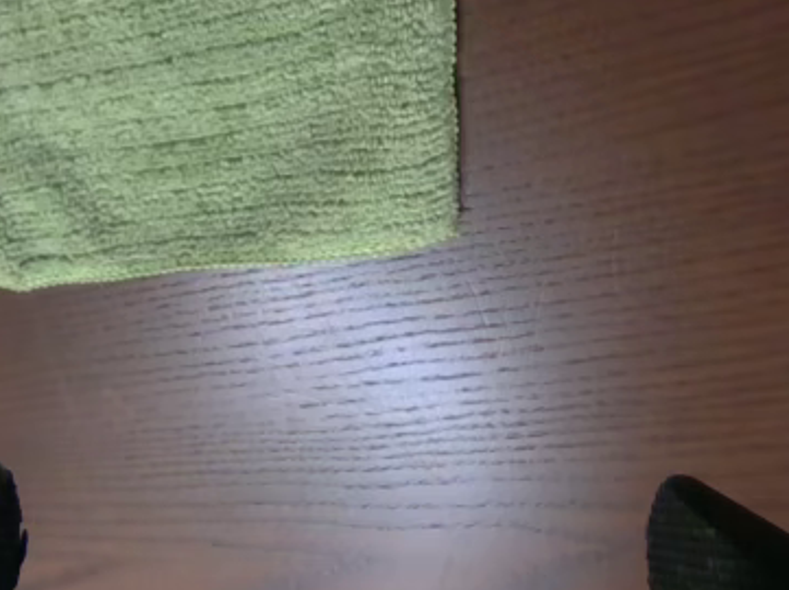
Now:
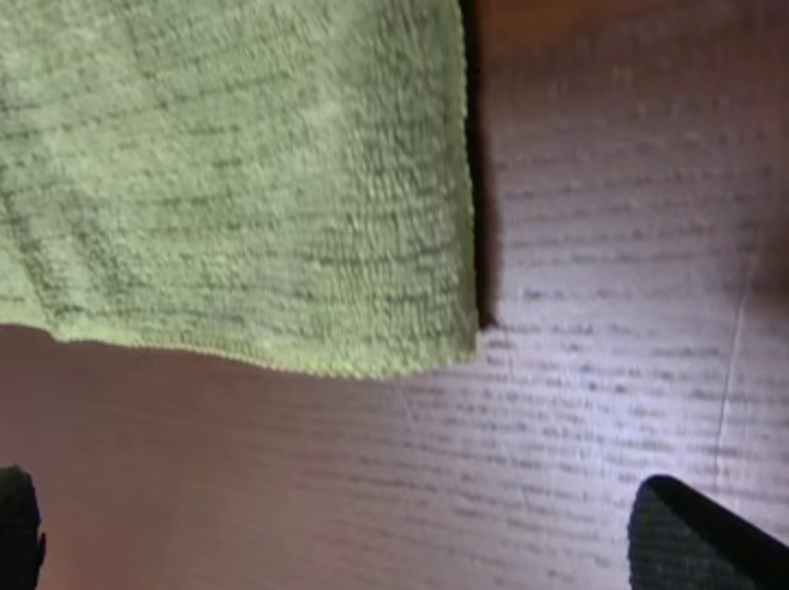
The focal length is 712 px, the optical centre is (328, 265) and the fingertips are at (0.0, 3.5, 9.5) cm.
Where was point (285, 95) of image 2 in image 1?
[296, 50]
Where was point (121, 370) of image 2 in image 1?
[73, 315]
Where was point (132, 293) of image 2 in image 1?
[115, 232]
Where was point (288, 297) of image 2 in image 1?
[319, 205]
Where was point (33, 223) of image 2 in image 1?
out of view
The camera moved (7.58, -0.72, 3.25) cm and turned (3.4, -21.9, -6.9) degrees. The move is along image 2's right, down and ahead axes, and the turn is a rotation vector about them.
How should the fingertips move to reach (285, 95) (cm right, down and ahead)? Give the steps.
Match in image 1: (296, 50)
Lens distortion: small
Without the rotation = (296, 50) rotated by (-3.4, 21.9, 6.9) degrees = (601, 98)
Parallax in x = 601 − 285 = 316 px
Pixels from centre = 601 − 328 = 273 px
Depth = (focal length × move right − pixels from centre × move ahead) / parallax = (712 × 7.58 − 273 × 3.25) / 316 = (5396.96 − 887.25) / 316 = 4509.71 / 316 = 14.3 cm
Right of the camera = (x − centre x) × depth / focal length = (285 − 328) × 14.3 / 712 = -0.9 cm
Down from the camera = (y − centre y) × depth / focal length = (95 − 265) × 14.3 / 712 = -3.4 cm
From the fingertips = (right, down, depth) − fingertips = (-0.9, -3.4, 14.3) − (0.0, 3.5, 9.5) = (-0.9, -6.9, 4.8) cm
Between the fingers? no
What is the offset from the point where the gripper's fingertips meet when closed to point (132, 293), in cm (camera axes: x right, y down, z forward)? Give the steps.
Match in image 1: (115, 232)
Lens distortion: small
Without the rotation = (115, 232) rotated by (-3.4, 21.9, 6.9) degrees = (396, 267)
Parallax in x = 396 − 132 = 264 px
Pixels from centre = 396 − 328 = 68 px
Depth = (focal length × move right − pixels from centre × move ahead) / parallax = (712 × 7.58 − 68 × 3.25) / 264 = (5396.96 − 221) / 264 = 5175.96 / 264 = 19.6 cm
Right of the camera = (x − centre x) × depth / focal length = (132 − 328) × 19.6 / 712 = -5.4 cm
Down from the camera = (y − centre y) × depth / focal length = (293 − 265) × 19.6 / 712 = 0.8 cm
From the fingertips = (right, down, depth) − fingertips = (-5.4, 0.8, 19.6) − (0.0, 3.5, 9.5) = (-5.4, -2.7, 10.1) cm
Between the fingers? no
